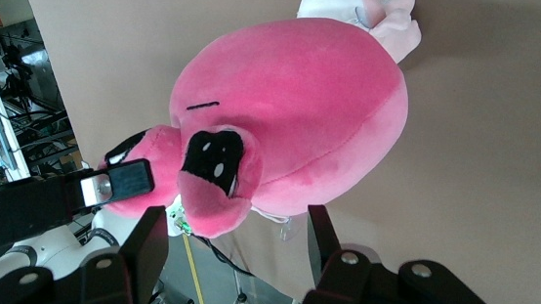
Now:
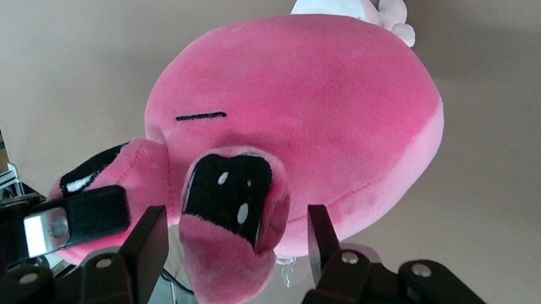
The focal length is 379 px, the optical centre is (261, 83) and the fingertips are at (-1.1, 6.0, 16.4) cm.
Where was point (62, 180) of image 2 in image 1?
[106, 156]
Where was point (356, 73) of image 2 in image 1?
[319, 66]
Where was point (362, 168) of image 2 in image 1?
[322, 140]
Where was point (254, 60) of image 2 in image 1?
[241, 60]
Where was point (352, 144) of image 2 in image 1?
[312, 121]
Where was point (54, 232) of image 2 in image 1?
[101, 190]
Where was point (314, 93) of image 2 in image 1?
[283, 83]
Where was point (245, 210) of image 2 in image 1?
[221, 167]
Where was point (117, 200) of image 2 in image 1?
[144, 169]
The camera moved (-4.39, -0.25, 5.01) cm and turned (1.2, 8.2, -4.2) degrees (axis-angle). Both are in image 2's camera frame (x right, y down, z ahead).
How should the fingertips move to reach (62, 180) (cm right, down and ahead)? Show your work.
In image 1: (106, 156)
Lens distortion: small
With the camera's turn undone = (106, 156) rotated by (-1.2, -8.2, 4.2) degrees = (32, 155)
Shift in x = 32 - 62 = -30 px
Pixels from centre = 32 - 261 = -229 px
Depth = (focal length × move right - pixels from centre × move ahead) / shift = (379 × (-4.39) - (-229) × 5.01) / (-30) = (-1663.81 - (-1147.29)) / (-30) = -516.52 / (-30) = 17.2 cm
Right of the camera = (x - centre x) × depth / focal length = (62 - 261) × 17.2 / 379 = -9.0 cm
Down from the camera = (y - centre y) × depth / focal length = (180 - 83) × 17.2 / 379 = 4.4 cm
From the fingertips = (right, down, depth) - fingertips = (-9.0, 4.4, 17.2) - (-1.1, 6.0, 16.4) = (-7.9, -1.6, 0.8) cm
Between the fingers? no
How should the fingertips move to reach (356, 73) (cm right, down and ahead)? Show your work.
In image 1: (319, 66)
Lens distortion: small
With the camera's turn undone = (319, 66) rotated by (-1.2, -8.2, 4.2) degrees = (265, 76)
Shift in x = 265 - 356 = -91 px
Pixels from centre = 265 - 261 = 4 px
Depth = (focal length × move right - pixels from centre × move ahead) / shift = (379 × (-4.39) - 4 × 5.01) / (-91) = (-1663.81 - 20.04) / (-91) = -1683.85 / (-91) = 18.5 cm
Right of the camera = (x - centre x) × depth / focal length = (356 - 261) × 18.5 / 379 = 4.6 cm
Down from the camera = (y - centre y) × depth / focal length = (73 - 83) × 18.5 / 379 = -0.5 cm
From the fingertips = (right, down, depth) - fingertips = (4.6, -0.5, 18.5) - (-1.1, 6.0, 16.4) = (5.7, -6.5, 2.1) cm
Between the fingers? no
